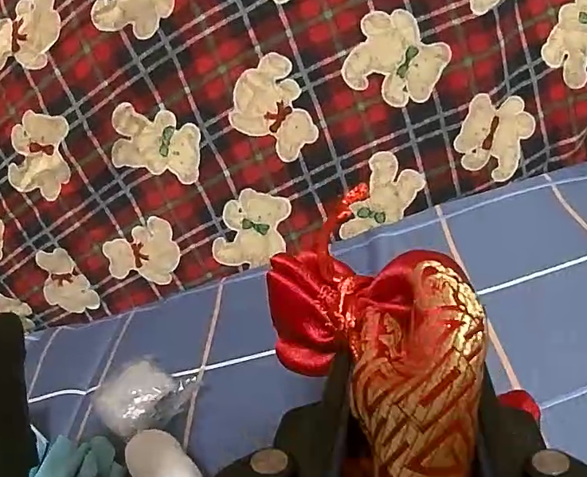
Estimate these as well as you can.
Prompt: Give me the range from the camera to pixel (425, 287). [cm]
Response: Approximately 10.4 cm.

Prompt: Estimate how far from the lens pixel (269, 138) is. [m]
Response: That's 0.355 m.

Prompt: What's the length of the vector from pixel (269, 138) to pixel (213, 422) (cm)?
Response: Approximately 20.1 cm.

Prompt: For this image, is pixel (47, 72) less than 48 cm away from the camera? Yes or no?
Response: yes

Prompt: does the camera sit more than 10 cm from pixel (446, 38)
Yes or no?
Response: yes

